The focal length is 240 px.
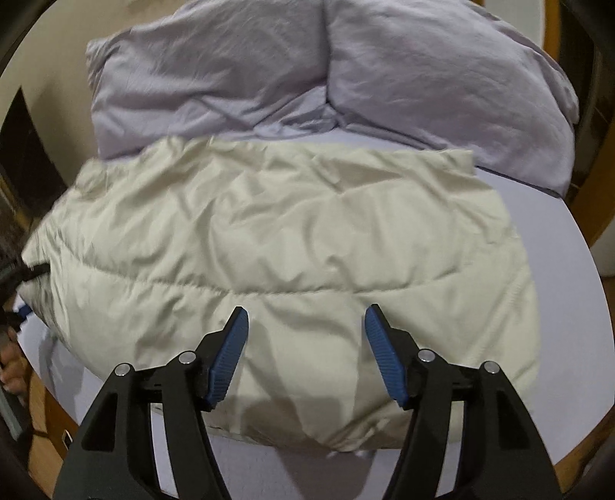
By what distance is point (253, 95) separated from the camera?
1.108ft

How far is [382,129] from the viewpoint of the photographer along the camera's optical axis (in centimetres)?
34.1

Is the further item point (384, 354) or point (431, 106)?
point (431, 106)

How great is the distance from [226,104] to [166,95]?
14.0 centimetres

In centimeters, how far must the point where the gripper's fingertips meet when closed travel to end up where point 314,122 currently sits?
34.4

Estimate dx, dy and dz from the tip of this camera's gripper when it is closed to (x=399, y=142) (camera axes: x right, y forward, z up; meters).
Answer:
(0.151, 0.204, 0.210)

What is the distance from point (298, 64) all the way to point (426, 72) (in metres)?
0.211

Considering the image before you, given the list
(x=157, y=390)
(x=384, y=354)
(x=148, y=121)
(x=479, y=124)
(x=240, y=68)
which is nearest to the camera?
(x=157, y=390)

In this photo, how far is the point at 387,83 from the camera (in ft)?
0.904

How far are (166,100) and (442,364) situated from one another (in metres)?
0.534

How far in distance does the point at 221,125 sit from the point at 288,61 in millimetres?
165

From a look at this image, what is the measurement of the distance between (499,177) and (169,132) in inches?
23.22

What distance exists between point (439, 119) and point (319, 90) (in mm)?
210

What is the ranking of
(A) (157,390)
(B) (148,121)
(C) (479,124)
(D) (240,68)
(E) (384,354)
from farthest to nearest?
(B) (148,121) > (D) (240,68) > (C) (479,124) > (E) (384,354) > (A) (157,390)

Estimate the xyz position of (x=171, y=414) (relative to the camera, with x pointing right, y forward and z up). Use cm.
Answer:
(-3.6, 4.5, -4.4)

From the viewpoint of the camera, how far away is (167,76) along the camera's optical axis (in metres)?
0.303

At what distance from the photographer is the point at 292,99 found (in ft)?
1.162

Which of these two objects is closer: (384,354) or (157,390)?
(157,390)

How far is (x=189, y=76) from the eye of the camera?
30.6 centimetres

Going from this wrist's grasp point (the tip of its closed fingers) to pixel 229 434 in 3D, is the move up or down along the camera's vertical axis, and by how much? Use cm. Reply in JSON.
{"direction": "down", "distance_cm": 6.8}

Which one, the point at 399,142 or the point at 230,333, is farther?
the point at 399,142

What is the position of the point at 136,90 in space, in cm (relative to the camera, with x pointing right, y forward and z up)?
(-34.3, 30.5, 32.7)

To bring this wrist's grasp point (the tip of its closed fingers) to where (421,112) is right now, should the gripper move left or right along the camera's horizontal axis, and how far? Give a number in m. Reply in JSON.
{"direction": "right", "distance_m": 0.177}

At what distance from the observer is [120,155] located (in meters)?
0.421

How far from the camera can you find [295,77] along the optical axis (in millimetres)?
331

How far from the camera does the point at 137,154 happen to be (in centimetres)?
40.3

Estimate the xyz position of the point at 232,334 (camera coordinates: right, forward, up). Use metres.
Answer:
(-0.030, 0.090, -0.035)
